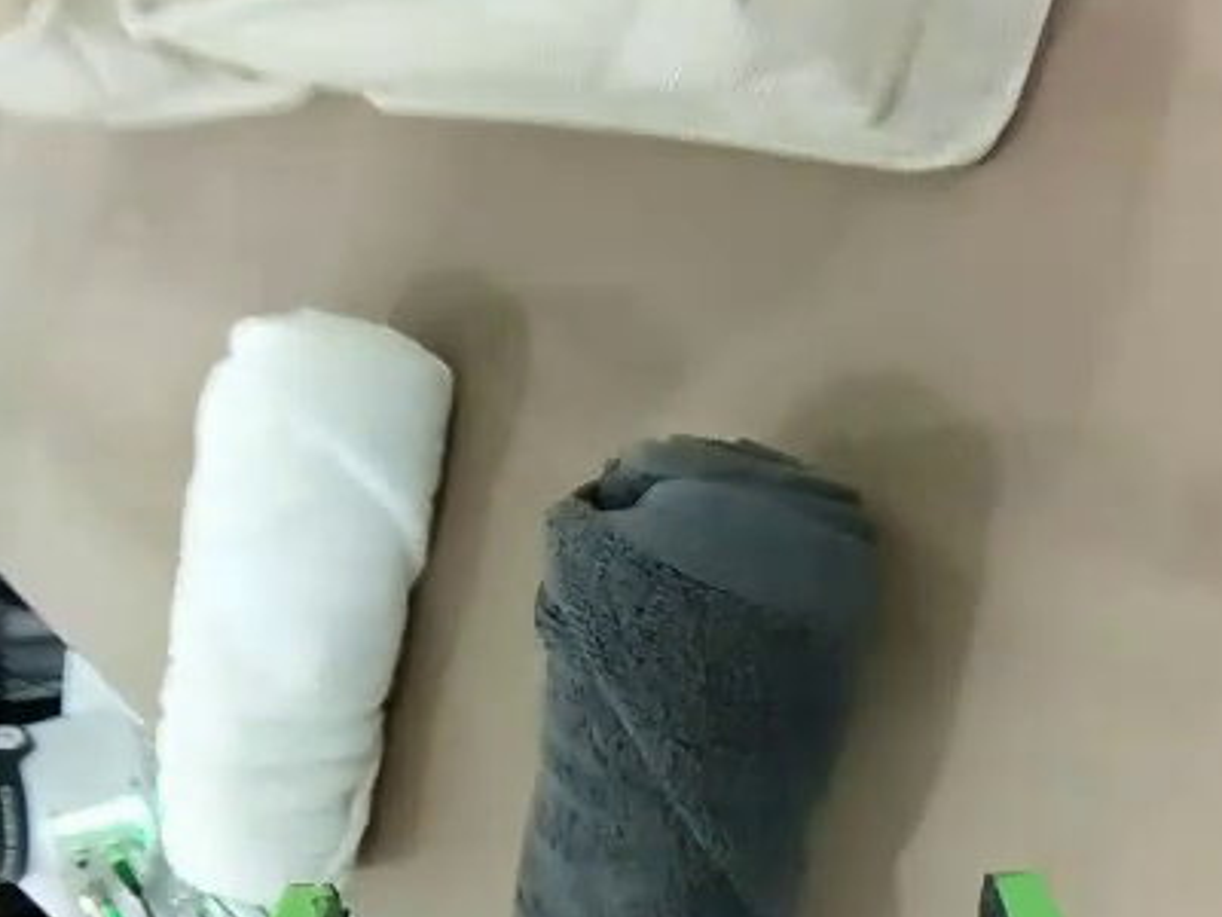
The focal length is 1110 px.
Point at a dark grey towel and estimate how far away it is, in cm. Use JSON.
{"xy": [713, 582], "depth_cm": 23.3}
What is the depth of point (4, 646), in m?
1.823
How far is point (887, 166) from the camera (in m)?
0.265
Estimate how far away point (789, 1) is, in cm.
19.0
